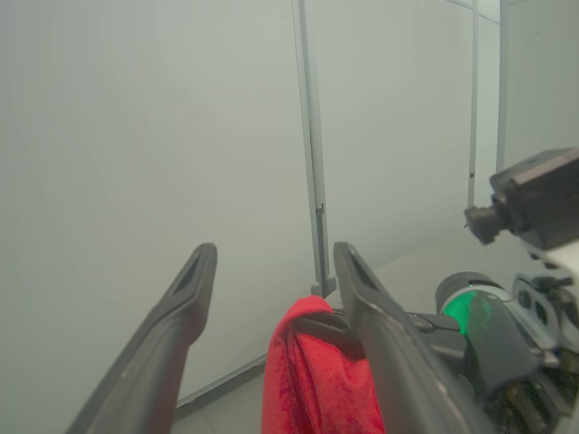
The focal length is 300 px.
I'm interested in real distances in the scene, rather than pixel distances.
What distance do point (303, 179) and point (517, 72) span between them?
3.556ft

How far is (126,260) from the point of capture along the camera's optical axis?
25.14 inches

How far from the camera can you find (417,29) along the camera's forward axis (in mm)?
1141

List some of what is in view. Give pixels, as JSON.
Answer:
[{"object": "clothing", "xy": [309, 374]}]

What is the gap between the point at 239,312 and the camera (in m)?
0.836

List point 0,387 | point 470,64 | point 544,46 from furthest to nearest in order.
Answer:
point 470,64 > point 544,46 > point 0,387

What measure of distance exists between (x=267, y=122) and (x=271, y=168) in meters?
0.127

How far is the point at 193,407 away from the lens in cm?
80.9

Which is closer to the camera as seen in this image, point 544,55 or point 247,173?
point 247,173

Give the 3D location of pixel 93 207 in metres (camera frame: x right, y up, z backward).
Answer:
(-0.404, 0.020, -0.589)

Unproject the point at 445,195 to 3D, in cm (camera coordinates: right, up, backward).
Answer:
(73.9, 10.1, -142.0)

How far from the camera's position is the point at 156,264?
26.76 inches

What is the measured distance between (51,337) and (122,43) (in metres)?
0.618

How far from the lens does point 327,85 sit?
0.932 metres

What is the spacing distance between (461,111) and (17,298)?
171.2 centimetres

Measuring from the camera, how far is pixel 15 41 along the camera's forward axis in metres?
0.486

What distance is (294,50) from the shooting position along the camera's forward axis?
84.6 centimetres

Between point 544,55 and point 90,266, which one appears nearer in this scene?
point 90,266
